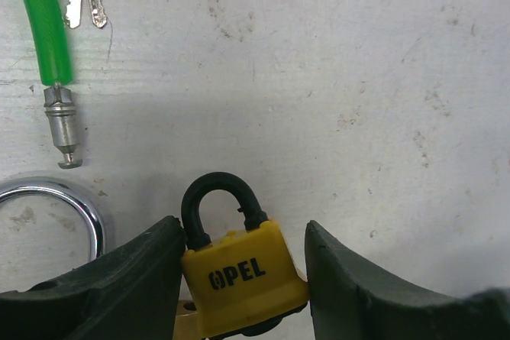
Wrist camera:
Q1. Shifting my gaze from the padlock at (246, 282) to the thin key at (100, 19) in this shot, do my eyes move left or right?
A1. left

Q2. For someone standing across from the camera and looking straight back at it, is the padlock at (246, 282) to the left or right of the thin key at (100, 19)?
A2. left

